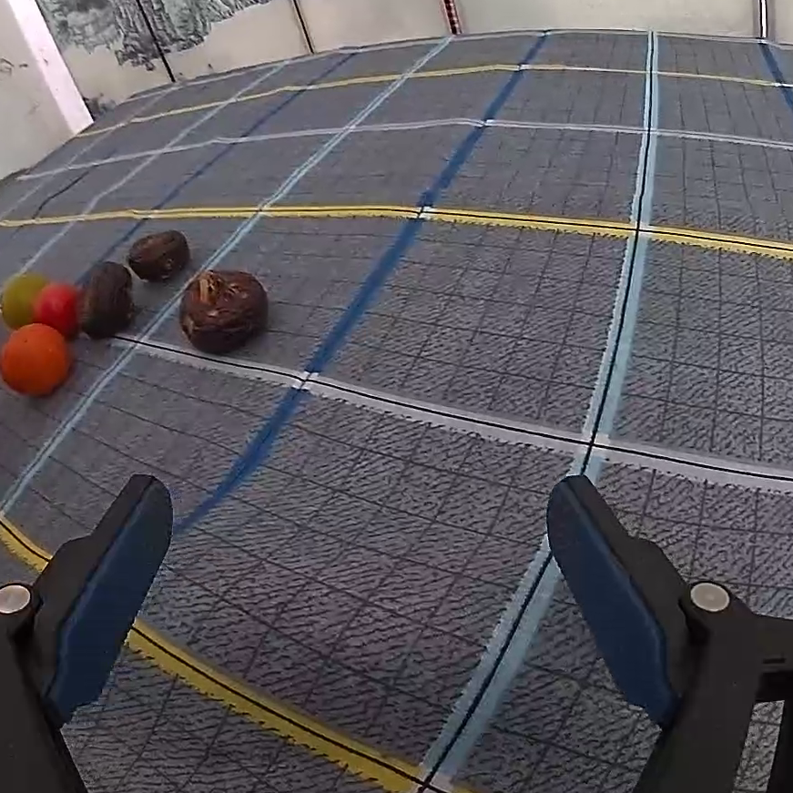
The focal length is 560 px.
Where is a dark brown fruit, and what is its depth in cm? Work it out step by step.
Pixel: (223, 307)
Opposite edges: (180, 311), (267, 311)
Size in the image = 267 - 180 = 87 px
Actual size ≈ 3.7 cm
Depth = focal length * actual size / size in the image = 560 * 3.7 / 87 = 23.8 cm
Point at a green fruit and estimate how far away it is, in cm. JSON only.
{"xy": [25, 286], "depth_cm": 28.6}
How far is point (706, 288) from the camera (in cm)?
18.3
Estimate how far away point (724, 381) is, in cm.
15.2
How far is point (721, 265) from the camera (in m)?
0.19
